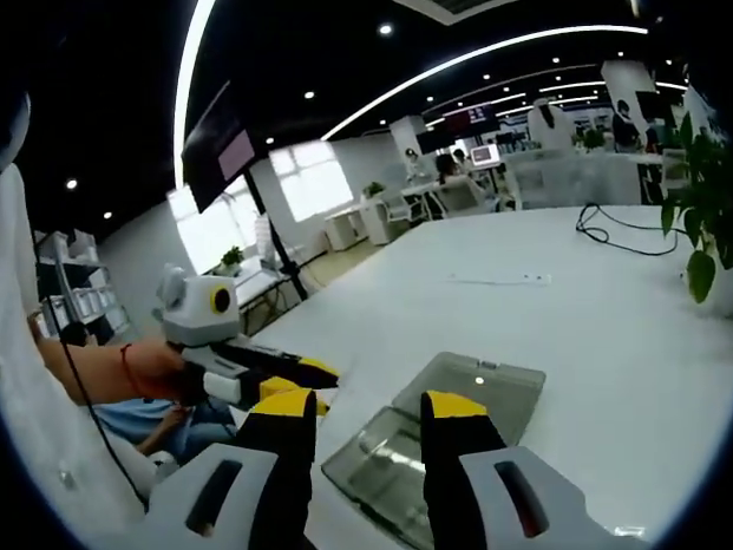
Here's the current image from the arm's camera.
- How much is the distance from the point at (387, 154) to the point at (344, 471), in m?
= 7.01
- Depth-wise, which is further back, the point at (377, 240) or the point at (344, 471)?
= point at (377, 240)
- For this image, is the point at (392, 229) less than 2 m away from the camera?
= no
